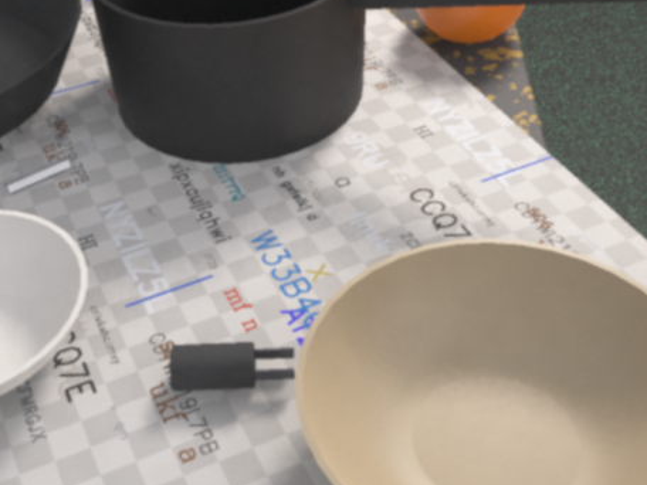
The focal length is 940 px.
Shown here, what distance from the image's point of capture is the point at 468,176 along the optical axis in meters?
0.554

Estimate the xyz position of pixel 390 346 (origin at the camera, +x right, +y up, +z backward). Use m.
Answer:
(0.031, -0.048, -0.439)

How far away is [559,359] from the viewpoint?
440mm

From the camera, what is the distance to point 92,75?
0.648 metres

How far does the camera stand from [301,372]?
1.285 feet

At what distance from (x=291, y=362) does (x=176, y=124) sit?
7.03 inches

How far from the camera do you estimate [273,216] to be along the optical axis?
1.750 feet

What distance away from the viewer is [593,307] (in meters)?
0.437

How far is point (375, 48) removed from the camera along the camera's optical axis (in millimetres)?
661

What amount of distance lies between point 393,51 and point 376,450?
33.6 centimetres

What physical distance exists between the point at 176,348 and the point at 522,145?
0.257m

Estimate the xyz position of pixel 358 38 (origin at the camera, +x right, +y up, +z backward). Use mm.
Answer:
(21, 123, -571)

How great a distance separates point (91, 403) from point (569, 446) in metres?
0.217

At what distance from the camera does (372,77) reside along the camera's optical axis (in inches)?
24.98
